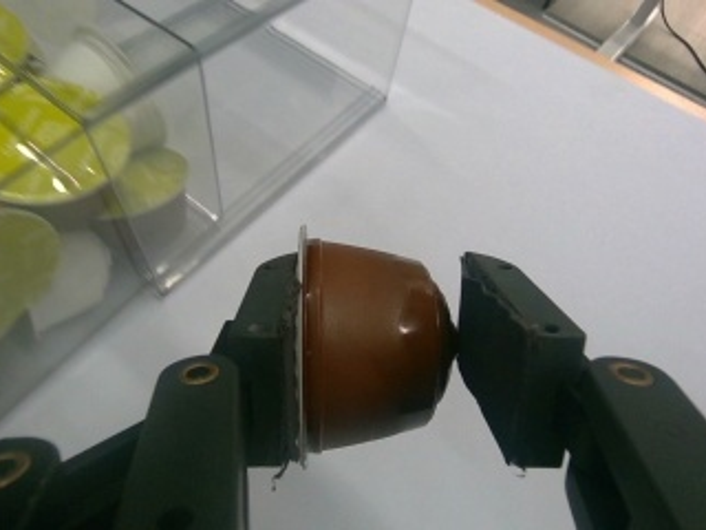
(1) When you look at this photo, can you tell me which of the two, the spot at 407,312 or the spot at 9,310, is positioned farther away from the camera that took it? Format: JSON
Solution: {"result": "spot at 9,310"}
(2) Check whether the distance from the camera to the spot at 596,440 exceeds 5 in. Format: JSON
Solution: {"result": false}
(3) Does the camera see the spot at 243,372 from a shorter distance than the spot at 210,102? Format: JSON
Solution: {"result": true}
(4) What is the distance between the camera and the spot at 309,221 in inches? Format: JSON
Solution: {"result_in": 10.1}
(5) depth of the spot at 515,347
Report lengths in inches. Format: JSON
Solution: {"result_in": 3.1}
